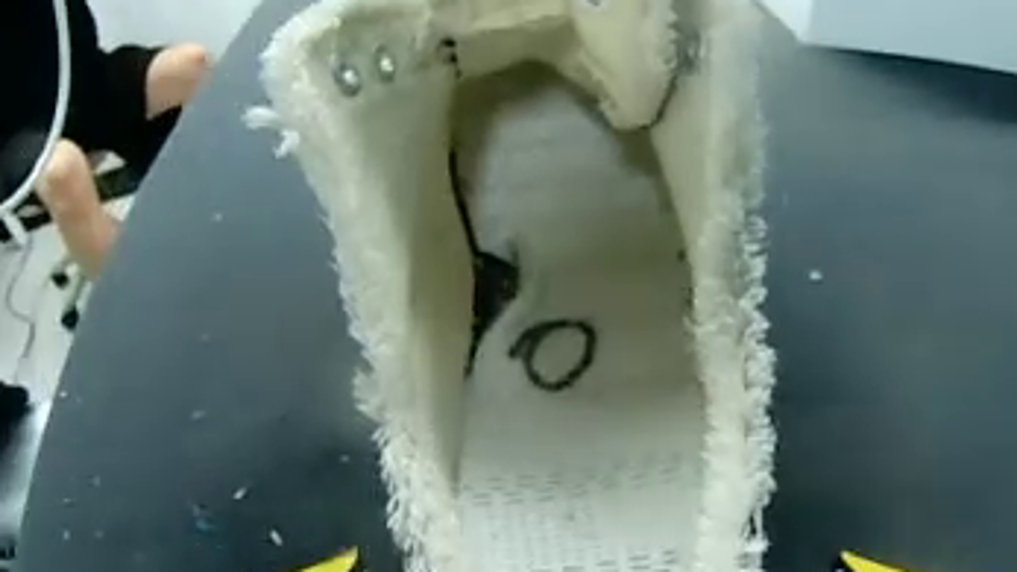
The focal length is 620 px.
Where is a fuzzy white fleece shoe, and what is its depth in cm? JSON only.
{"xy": [508, 136], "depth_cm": 22.9}
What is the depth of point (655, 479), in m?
0.14
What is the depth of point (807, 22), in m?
0.32
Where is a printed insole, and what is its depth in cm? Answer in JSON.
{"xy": [581, 438], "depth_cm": 14.8}
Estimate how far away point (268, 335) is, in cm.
18.1
